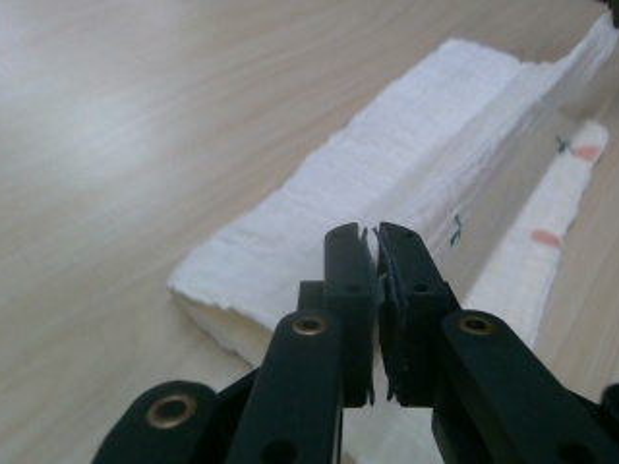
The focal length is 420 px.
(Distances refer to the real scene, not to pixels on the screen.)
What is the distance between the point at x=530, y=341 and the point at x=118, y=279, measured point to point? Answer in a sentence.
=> The distance is about 18.5 cm.
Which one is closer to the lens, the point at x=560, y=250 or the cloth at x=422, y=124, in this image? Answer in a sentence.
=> The point at x=560, y=250 is closer.
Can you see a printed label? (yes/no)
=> no
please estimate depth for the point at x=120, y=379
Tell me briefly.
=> 16.3 cm, roughly.
